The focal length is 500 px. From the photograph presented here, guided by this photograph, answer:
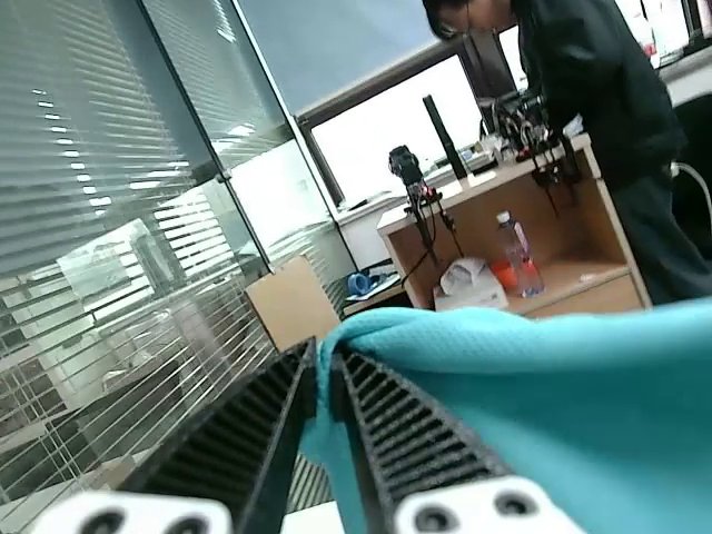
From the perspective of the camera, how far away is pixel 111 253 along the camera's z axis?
1.007m

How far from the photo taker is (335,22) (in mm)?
2250

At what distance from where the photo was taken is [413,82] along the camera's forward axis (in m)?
2.344

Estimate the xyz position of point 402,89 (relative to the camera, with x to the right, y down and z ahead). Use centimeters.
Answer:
(22.1, -83.4, 236.0)

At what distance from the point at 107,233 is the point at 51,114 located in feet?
0.839

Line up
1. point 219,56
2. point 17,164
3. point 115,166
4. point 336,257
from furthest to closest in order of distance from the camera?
1. point 336,257
2. point 219,56
3. point 115,166
4. point 17,164

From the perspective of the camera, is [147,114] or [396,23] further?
[396,23]

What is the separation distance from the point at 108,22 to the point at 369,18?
125.6 centimetres

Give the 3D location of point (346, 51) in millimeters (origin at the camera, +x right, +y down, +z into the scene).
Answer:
(-38, -972, 2271)

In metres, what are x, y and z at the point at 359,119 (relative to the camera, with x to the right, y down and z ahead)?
(0.023, -0.715, 2.433)

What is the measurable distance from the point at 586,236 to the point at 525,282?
234 mm

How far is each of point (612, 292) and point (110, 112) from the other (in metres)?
1.282

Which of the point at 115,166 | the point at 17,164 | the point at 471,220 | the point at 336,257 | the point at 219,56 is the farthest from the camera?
the point at 336,257

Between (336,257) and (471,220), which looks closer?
(471,220)

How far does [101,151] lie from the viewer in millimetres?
1093

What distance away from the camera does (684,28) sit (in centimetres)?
205.5

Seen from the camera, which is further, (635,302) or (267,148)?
(267,148)

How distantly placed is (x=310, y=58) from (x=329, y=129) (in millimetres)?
333

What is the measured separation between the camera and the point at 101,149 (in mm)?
1096

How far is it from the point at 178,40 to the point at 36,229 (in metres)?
0.996

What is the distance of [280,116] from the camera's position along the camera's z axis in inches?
87.02

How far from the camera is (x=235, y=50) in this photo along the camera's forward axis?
6.581ft

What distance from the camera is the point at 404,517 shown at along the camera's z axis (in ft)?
0.233
